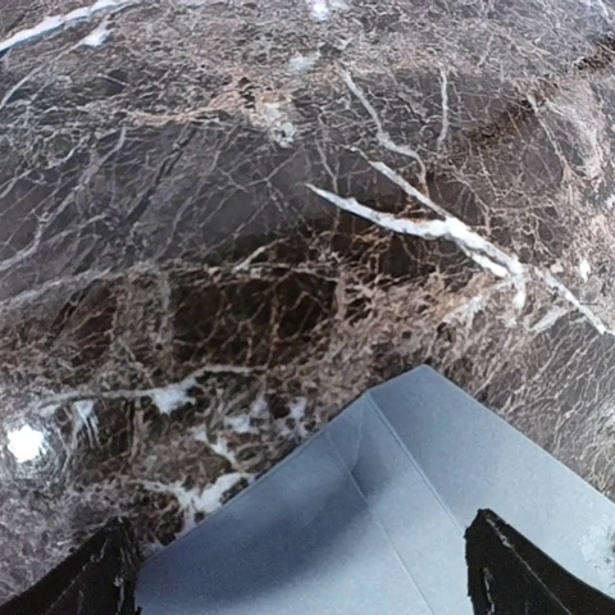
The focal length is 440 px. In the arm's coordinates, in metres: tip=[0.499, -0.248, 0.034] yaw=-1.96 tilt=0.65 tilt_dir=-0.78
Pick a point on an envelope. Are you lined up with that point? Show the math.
Envelope: at (354, 528)
Spot straight below the gripper: (288, 524)
Error right in the image ≈ 0.019 m
Error up in the image ≈ -0.003 m
Image right, in the arm's axes = (cos(yaw), sin(yaw)) = (cos(-1.96), sin(-1.96)) = (-0.379, -0.925)
Image up, in the arm's axes = (-sin(yaw), cos(yaw)) = (0.925, -0.379)
Move = error right · image right + error up · image up = 0.019 · (-0.379, -0.925) + (-0.003) · (0.925, -0.379) = (-0.010, -0.016) m
Target = tip + move = (0.499, -0.248) + (-0.010, -0.016) = (0.489, -0.264) m
Length of the move = √((-0.010)² + (-0.016)²) = 0.019 m
Lined up (within 0.02 m)? 0.019 < 0.02, so yes
